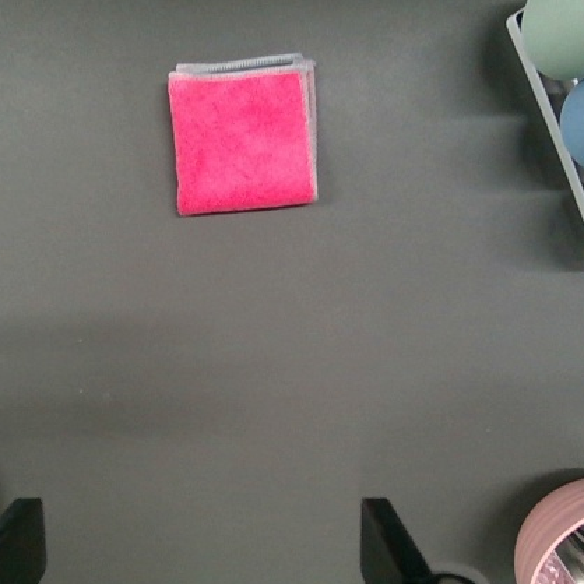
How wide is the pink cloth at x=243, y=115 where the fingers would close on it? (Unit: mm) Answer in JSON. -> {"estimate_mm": 118}
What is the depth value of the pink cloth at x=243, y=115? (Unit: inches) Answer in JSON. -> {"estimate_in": 17.7}
